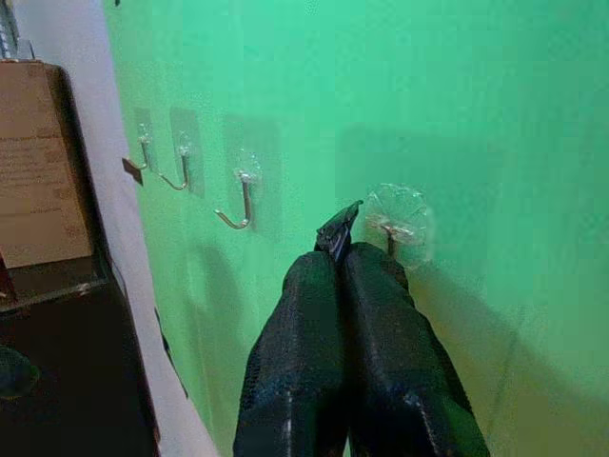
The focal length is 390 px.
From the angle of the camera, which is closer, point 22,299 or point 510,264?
point 510,264

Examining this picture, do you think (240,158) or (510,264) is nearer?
(510,264)

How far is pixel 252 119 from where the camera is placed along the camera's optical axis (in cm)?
16.9

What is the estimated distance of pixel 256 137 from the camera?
170mm

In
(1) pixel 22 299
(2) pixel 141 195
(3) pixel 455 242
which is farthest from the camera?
(1) pixel 22 299

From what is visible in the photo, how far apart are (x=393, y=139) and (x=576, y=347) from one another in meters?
0.064

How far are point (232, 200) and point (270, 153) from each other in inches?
2.07

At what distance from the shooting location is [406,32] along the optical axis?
94 millimetres

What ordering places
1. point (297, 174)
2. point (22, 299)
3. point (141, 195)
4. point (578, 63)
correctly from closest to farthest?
point (578, 63) < point (297, 174) < point (141, 195) < point (22, 299)

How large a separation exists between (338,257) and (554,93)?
5.8 cm

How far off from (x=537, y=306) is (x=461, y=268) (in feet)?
0.061

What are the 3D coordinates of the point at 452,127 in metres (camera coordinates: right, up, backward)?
(0.035, 0.023, -0.090)

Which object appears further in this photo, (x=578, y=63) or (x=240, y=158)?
(x=240, y=158)

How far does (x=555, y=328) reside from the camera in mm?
80

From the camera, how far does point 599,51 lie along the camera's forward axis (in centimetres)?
6.4

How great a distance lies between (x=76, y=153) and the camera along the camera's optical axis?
806 mm

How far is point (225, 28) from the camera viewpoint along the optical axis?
0.171 m

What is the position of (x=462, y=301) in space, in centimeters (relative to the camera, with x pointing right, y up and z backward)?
(4.1, -2.0, -9.8)

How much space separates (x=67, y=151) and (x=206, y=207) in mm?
685

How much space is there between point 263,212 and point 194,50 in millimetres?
100

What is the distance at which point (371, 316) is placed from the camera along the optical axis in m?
0.070

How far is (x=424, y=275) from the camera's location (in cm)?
10.6

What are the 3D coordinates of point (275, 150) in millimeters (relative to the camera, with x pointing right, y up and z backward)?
(-12, 31, -159)
